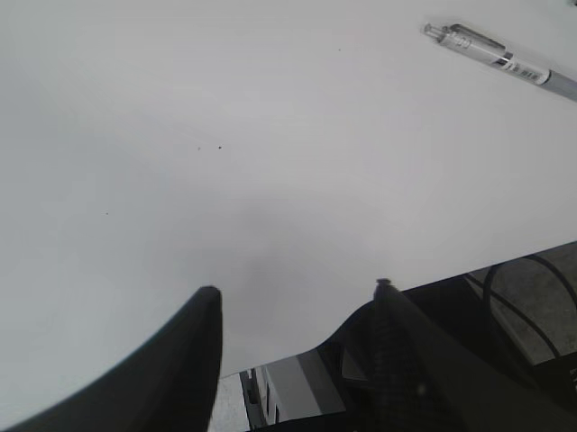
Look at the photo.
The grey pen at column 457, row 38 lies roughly 24.6 centimeters from the fingertips.
